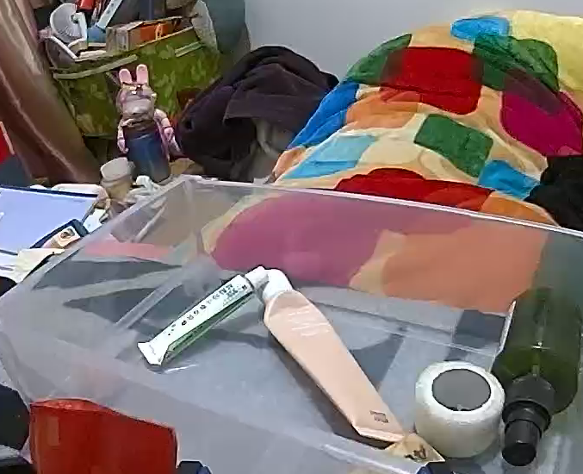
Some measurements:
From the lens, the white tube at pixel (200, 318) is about 292 millimeters away.
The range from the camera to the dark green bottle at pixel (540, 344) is 209 millimeters.
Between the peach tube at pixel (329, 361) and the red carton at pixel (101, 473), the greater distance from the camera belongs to the peach tube.
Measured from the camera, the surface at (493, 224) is 250 millimeters away.
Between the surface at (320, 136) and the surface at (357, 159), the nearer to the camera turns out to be the surface at (357, 159).
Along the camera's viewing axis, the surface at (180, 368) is 285 millimeters out.
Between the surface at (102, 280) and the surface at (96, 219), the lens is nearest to the surface at (102, 280).
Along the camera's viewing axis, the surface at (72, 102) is 1909 millimeters out.
